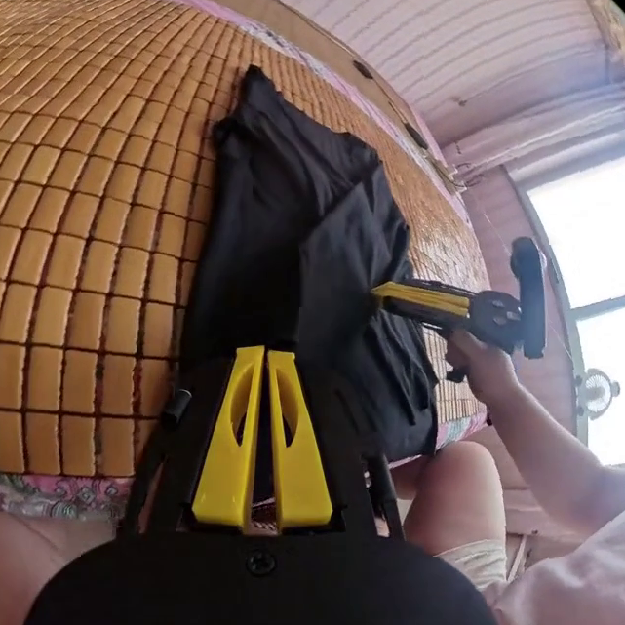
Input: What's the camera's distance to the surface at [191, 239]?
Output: 20.1 centimetres
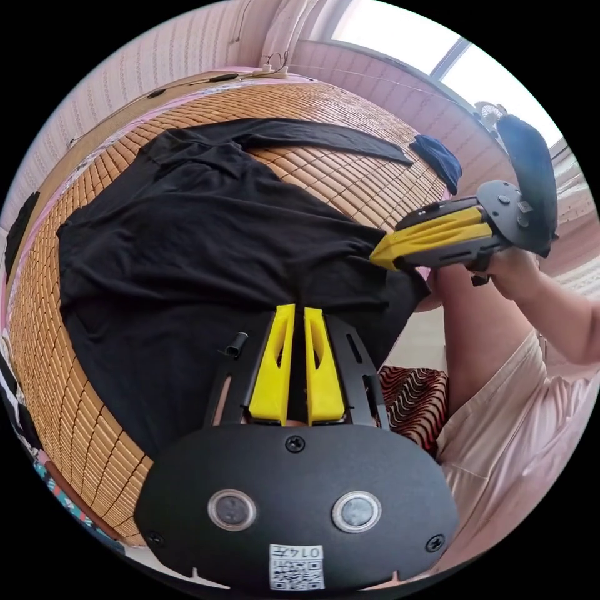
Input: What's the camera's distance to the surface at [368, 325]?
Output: 19.1 centimetres
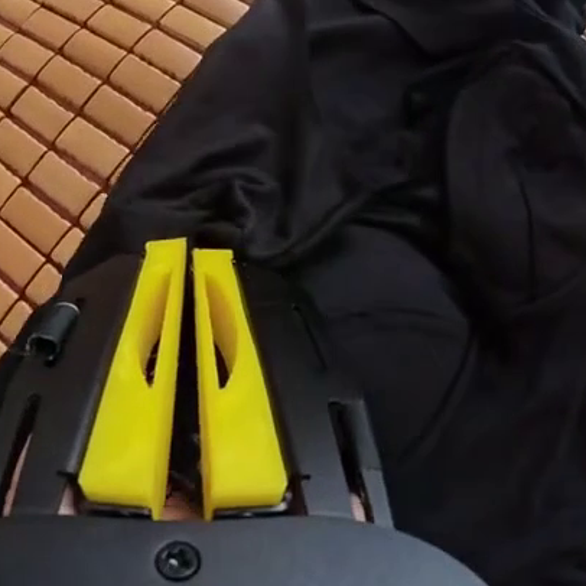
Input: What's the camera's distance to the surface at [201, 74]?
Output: 18.7 centimetres
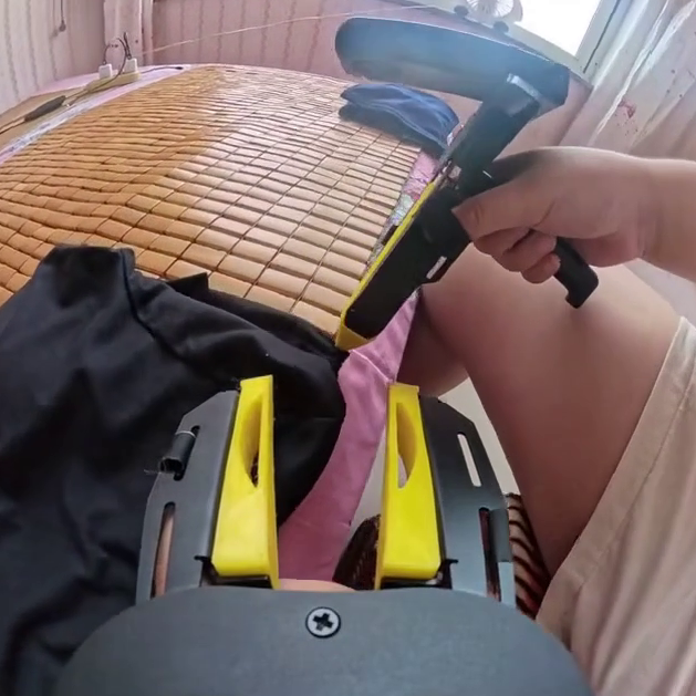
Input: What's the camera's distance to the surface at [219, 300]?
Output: 21.8 centimetres
